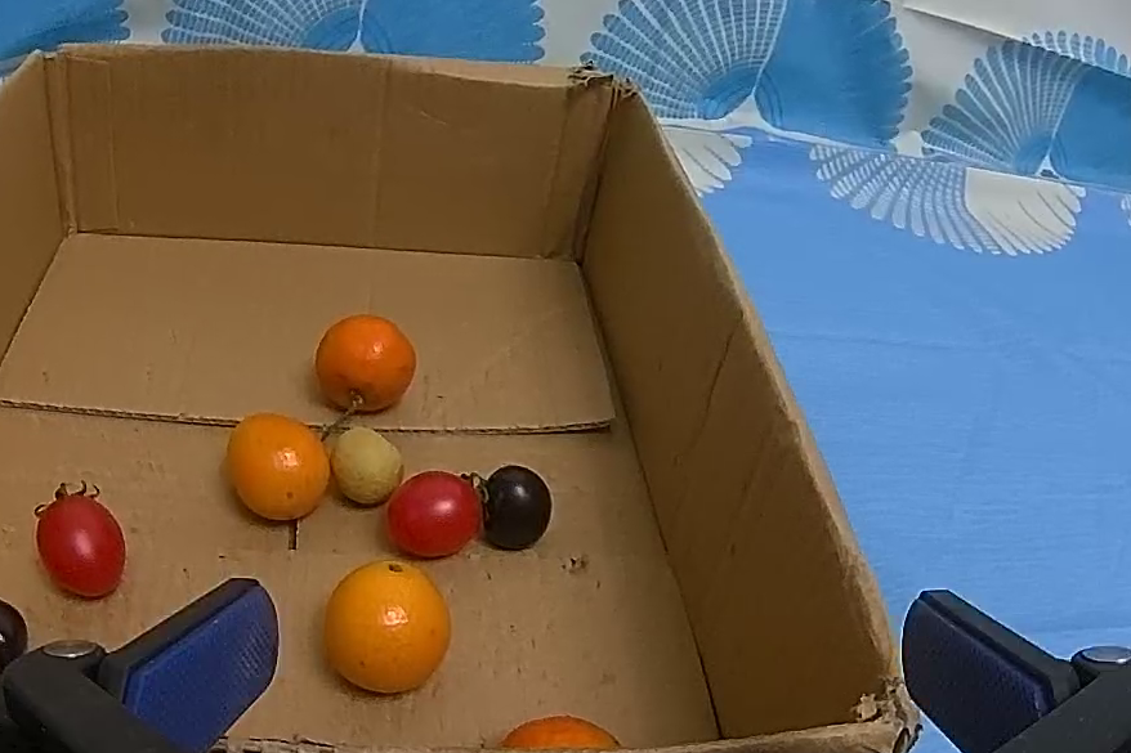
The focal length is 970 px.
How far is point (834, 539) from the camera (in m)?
0.223
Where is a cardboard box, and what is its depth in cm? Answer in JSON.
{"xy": [124, 267], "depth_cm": 42.9}
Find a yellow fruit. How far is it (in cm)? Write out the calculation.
Position in the image: (367, 465)
Edges: (334, 436), (391, 493)
Size in pixels = sqrt((391 - 334)^2 + (493 - 436)^2) = 81 px
Actual size ≈ 2.9 cm
Depth = focal length * actual size / size in pixels = 970 * 2.9 / 81 = 34.7 cm
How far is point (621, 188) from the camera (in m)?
0.431
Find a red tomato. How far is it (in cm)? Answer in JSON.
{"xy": [81, 546], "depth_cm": 27.5}
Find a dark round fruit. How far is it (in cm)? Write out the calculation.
Position in the image: (518, 500)
Edges: (517, 465), (517, 548)
Size in pixels = 548 - 465 = 83 px
Actual size ≈ 3.0 cm
Depth = focal length * actual size / size in pixels = 970 * 3.0 / 83 = 35.1 cm
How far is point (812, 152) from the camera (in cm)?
68.3
